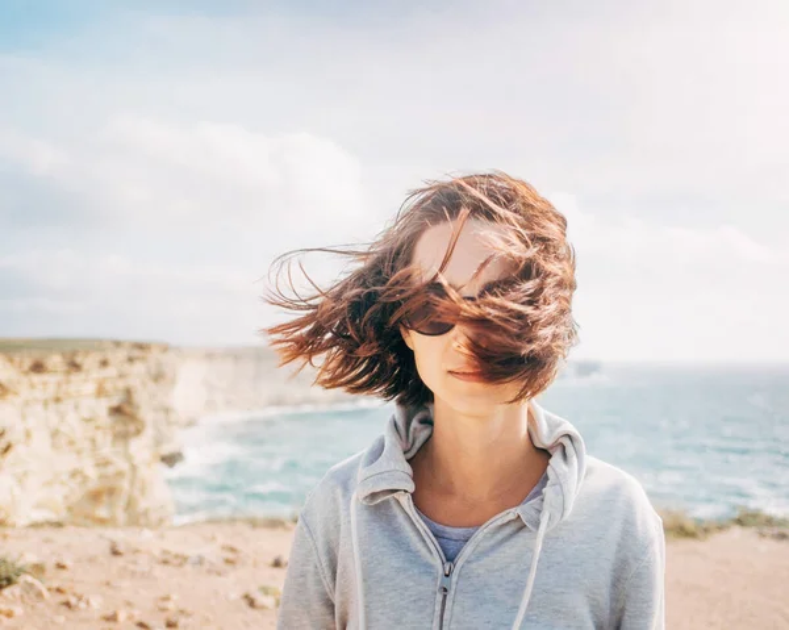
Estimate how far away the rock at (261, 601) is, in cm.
583.6
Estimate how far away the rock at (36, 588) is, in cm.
495.3
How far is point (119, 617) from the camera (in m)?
4.79
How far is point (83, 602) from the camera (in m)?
4.94
